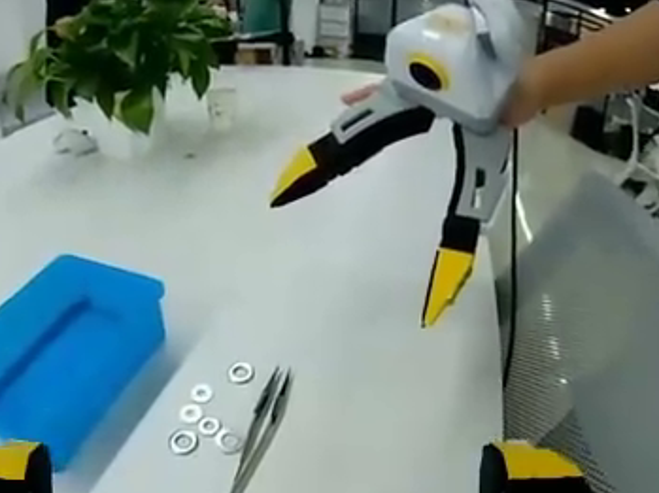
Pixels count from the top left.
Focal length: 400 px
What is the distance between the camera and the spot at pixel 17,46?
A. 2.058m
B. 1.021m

A. 2.058m

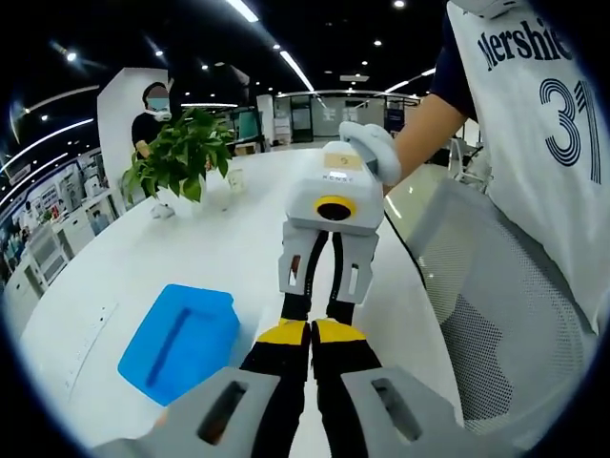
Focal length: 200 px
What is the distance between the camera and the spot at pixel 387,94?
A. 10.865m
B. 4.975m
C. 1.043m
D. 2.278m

B. 4.975m

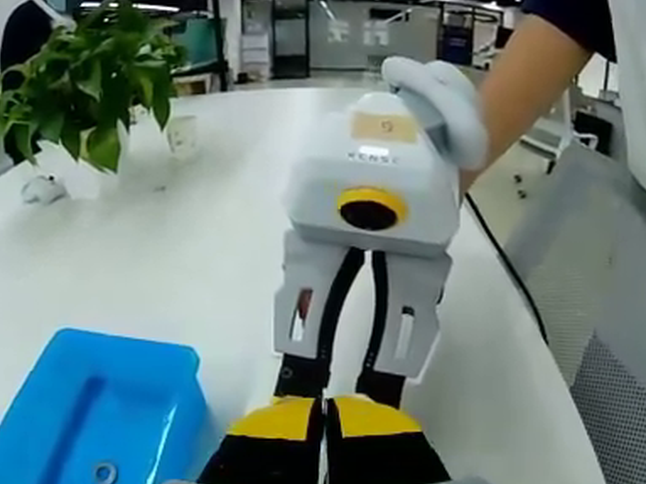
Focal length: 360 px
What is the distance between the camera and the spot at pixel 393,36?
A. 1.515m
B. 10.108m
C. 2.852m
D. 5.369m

D. 5.369m

